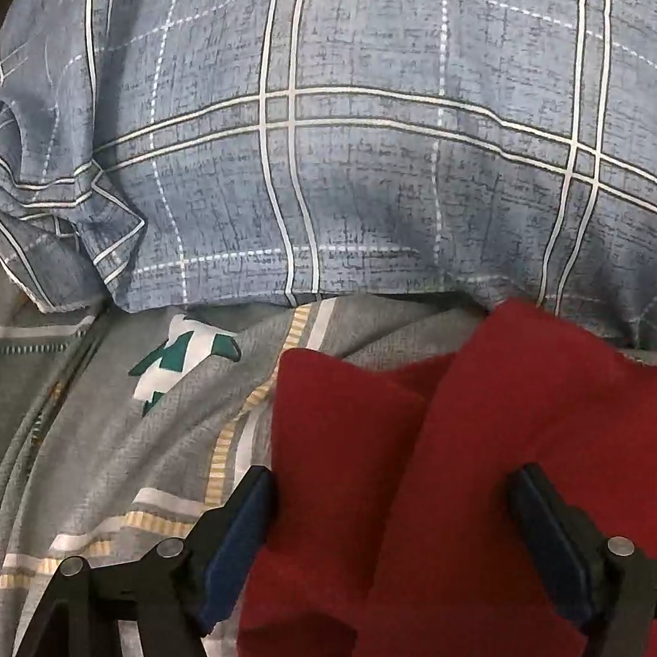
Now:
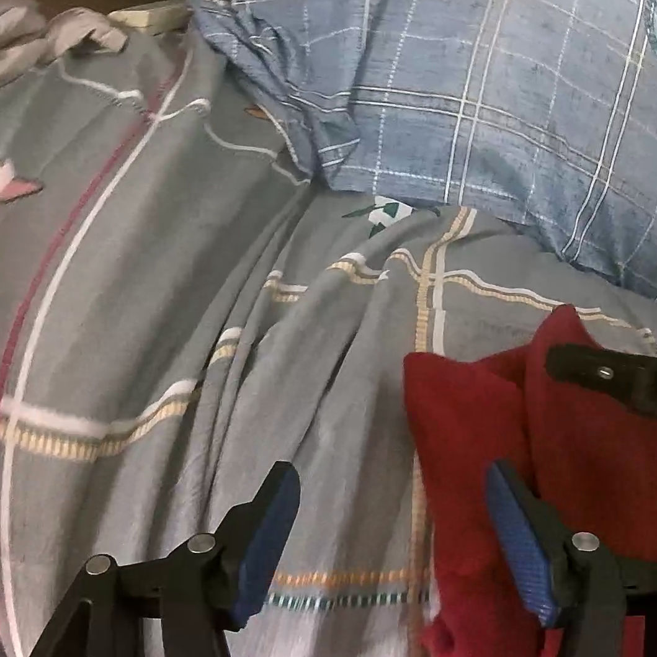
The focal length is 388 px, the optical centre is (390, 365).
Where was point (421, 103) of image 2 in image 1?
[199, 131]
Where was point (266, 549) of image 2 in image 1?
on the gripper
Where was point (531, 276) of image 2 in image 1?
hidden
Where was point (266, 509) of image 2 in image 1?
on the gripper
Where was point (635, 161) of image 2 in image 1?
[644, 126]
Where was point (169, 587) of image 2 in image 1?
on the gripper
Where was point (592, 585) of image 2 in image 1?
on the gripper
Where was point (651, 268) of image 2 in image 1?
out of view
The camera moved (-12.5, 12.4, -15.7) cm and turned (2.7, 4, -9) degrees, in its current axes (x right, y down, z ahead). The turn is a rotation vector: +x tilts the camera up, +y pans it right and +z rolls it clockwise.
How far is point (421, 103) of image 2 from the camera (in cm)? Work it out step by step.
Match in image 1: (199, 131)
Lens distortion: too large to triangulate
Depth ≈ 32.0 cm
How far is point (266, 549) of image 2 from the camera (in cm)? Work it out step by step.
Match in image 1: it moves with the camera, so can't triangulate
Depth ≈ 7.8 cm
